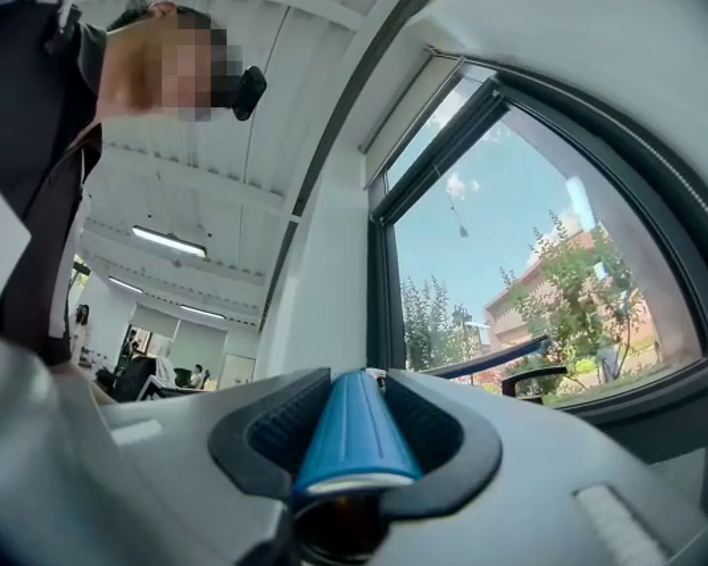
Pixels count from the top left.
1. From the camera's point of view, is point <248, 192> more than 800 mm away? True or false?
True
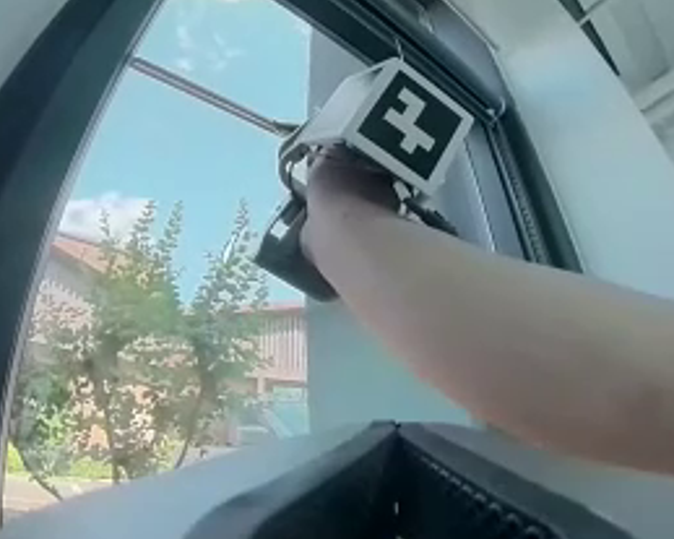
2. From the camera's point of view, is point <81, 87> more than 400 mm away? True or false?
False
